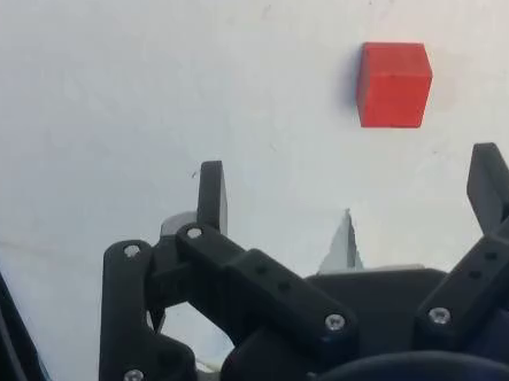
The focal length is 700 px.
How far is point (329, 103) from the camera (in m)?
0.613
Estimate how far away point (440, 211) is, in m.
0.705
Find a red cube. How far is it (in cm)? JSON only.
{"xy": [395, 74], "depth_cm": 54.1}
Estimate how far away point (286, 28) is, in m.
0.564
